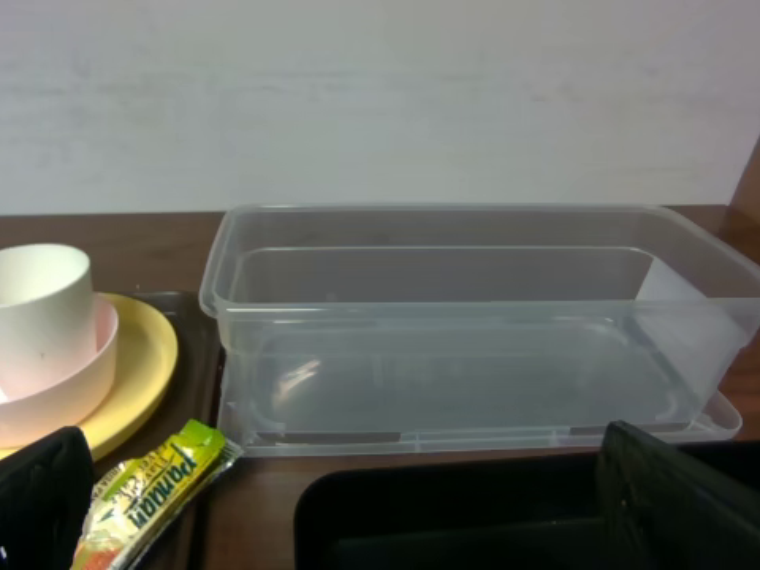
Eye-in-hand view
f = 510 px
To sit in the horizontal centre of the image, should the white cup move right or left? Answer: Right
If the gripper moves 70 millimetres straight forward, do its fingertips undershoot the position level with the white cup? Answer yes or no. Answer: Yes
